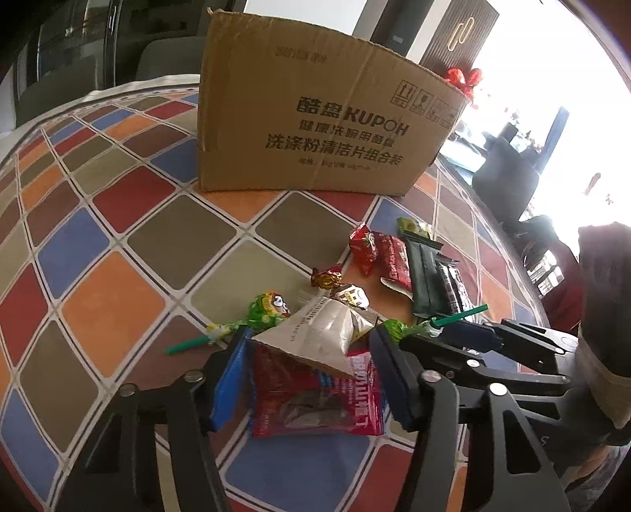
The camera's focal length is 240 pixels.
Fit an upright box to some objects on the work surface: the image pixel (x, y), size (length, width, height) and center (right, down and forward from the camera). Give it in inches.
red snack packet: [362, 243]; [1.1, 0.7, 1.0]; [1.5, -0.2, 7.3] in

